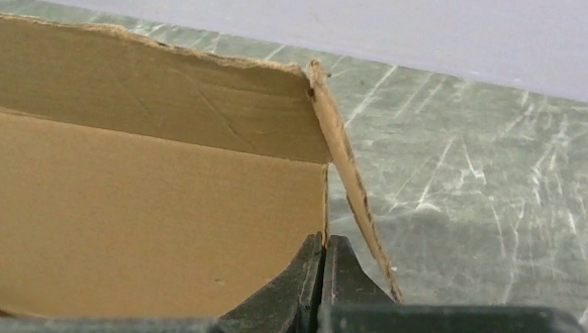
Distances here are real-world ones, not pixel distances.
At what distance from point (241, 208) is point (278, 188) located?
2.4 centimetres

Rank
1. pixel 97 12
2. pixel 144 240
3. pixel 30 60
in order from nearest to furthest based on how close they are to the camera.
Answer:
1. pixel 30 60
2. pixel 144 240
3. pixel 97 12

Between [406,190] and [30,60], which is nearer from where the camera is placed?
[30,60]

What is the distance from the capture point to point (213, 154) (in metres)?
0.188

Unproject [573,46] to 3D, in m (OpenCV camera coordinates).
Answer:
(0.303, -0.131, 0.448)

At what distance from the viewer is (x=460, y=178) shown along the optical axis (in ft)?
1.430

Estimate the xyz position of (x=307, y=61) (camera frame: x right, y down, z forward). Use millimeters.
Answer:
(19, -134, 571)

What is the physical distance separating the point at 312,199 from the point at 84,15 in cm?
62.2

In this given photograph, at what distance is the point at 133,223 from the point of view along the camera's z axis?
236 mm

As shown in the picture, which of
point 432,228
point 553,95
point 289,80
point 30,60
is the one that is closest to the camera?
point 289,80

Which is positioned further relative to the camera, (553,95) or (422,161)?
(553,95)

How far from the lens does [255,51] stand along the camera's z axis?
59.0 centimetres

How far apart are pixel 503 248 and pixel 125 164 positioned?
1.080 feet

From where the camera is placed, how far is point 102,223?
24.5 centimetres

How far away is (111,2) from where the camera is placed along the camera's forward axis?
66.4cm

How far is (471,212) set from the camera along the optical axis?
41.0cm

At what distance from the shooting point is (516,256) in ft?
1.234

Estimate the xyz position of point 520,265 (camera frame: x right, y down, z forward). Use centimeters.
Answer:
(20.5, 9.0, 37.1)

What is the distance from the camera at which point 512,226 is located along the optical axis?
15.57 inches

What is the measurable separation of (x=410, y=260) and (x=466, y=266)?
50mm

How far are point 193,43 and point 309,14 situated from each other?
0.166 m

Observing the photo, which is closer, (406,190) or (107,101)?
(107,101)
